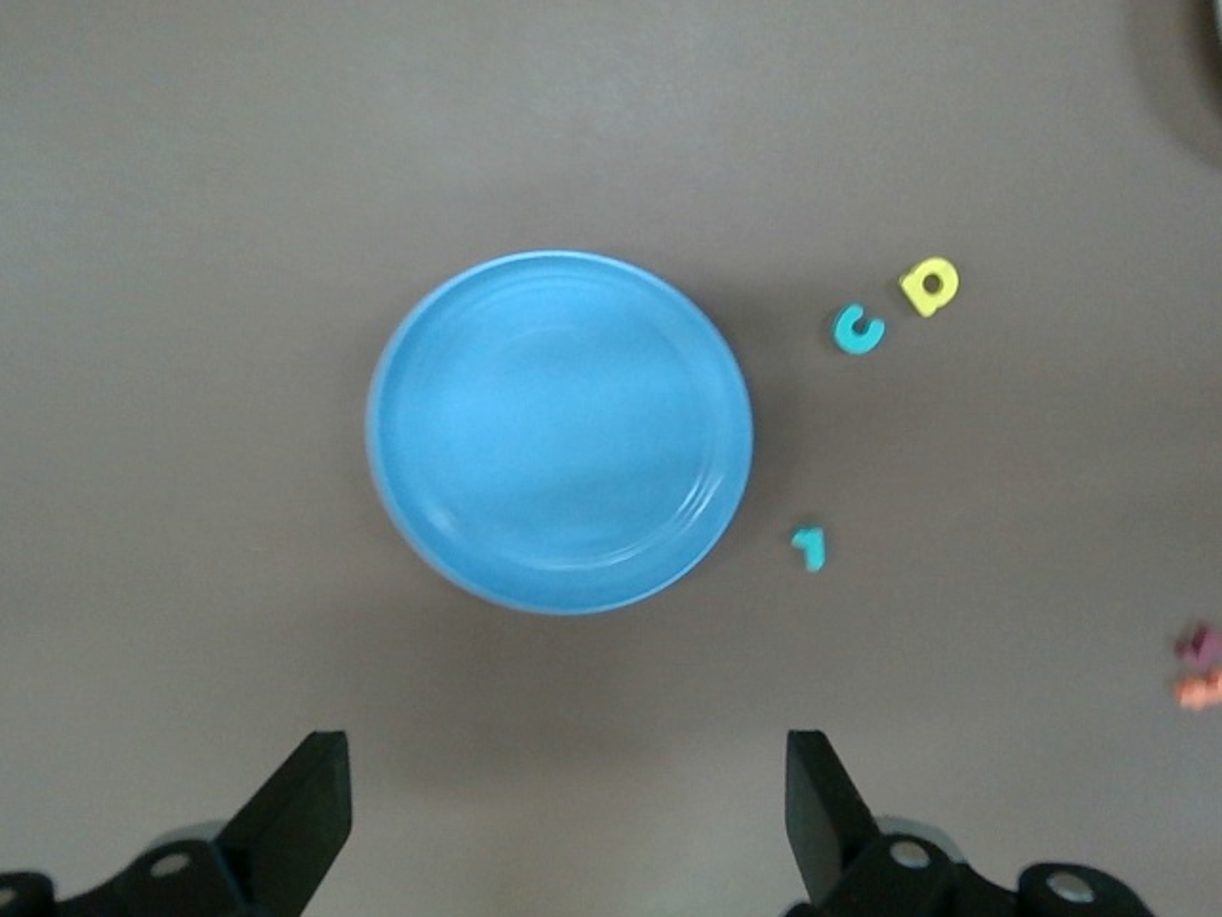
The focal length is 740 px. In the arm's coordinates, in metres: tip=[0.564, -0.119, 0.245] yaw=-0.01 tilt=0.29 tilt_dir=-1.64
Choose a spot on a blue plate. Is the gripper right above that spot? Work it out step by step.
Blue plate: at (558, 430)
Going straight down, the gripper lands at: (604, 409)
Error right in the picture ≈ -0.025 m
Error up in the picture ≈ -0.011 m
Picture right, in the arm's axes = (cos(yaw), sin(yaw)) = (cos(-0.01), sin(-0.01)) = (1.000, -0.010)
Picture up, in the arm's axes = (-sin(yaw), cos(yaw)) = (0.010, 1.000)
Move = error right · picture right + error up · picture up = -0.025 · (1.000, -0.010) + (-0.011) · (0.010, 1.000) = (-0.025, -0.011) m
Goal = tip + move = (0.564, -0.119) + (-0.025, -0.011) = (0.539, -0.130) m
Distance to move = √((-0.025)² + (-0.011)²) = 0.027 m
Lined up (within 0.02 m)? 0.027 ≥ 0.02, so no
